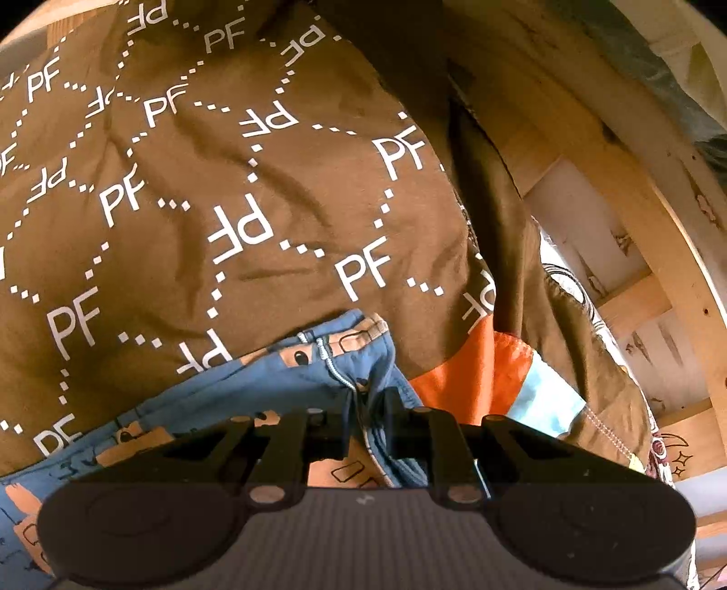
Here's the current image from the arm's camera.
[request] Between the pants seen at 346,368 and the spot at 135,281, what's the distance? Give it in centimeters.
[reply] 11.4 cm
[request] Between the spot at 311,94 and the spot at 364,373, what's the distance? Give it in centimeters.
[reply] 16.0 cm
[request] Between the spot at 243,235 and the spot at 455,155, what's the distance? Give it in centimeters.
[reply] 18.3 cm
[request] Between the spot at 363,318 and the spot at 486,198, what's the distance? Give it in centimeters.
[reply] 13.3 cm
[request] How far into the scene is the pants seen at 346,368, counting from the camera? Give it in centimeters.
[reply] 16.2 cm
